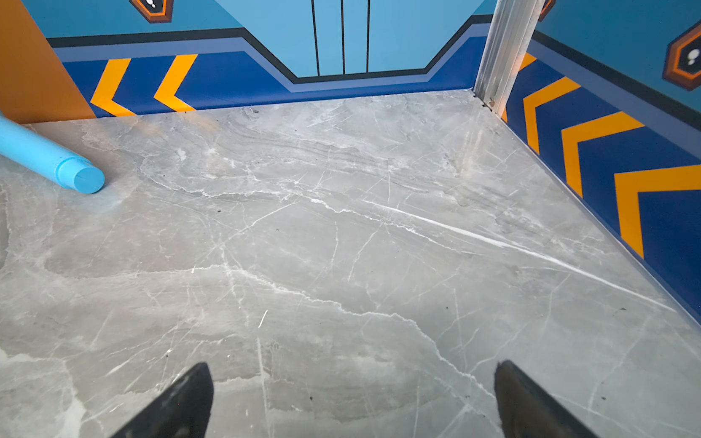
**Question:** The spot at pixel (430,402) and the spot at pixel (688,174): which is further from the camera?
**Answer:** I think the spot at pixel (688,174).

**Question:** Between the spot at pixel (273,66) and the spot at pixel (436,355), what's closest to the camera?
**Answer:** Pretty sure it's the spot at pixel (436,355).

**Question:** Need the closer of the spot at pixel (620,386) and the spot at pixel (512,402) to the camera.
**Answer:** It's the spot at pixel (512,402).

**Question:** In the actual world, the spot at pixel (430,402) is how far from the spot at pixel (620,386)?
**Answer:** My estimate is 0.110 metres.

